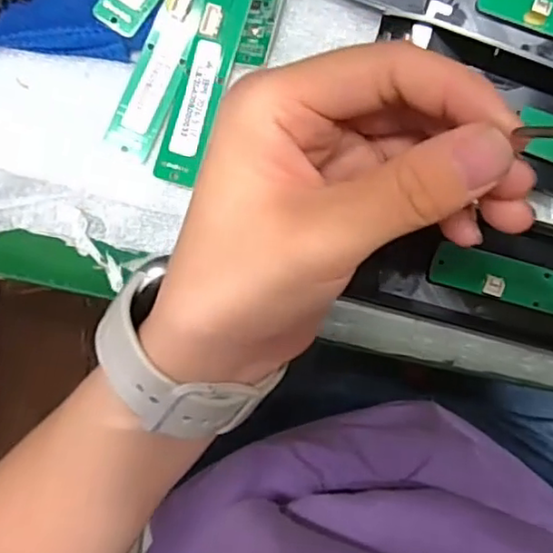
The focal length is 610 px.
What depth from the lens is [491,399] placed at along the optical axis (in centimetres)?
48.6

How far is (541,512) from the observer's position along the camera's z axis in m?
0.384

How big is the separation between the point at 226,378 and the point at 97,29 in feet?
0.545

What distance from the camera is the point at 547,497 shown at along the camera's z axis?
0.399 metres

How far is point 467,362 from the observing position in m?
0.269

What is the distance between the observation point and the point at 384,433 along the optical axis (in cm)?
39.6

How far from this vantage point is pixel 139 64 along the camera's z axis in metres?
0.272

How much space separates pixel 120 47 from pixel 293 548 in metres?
0.224

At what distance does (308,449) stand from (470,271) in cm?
18.2

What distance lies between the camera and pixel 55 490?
0.263 metres

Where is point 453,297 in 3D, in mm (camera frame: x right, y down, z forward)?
(80, 9, 261)

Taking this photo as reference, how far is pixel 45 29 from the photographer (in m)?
0.276

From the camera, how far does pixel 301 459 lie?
0.384 meters

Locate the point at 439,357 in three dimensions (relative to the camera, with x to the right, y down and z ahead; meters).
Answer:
(0.076, 0.036, 0.270)

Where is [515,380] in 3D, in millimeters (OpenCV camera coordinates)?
(111, 47, 267)
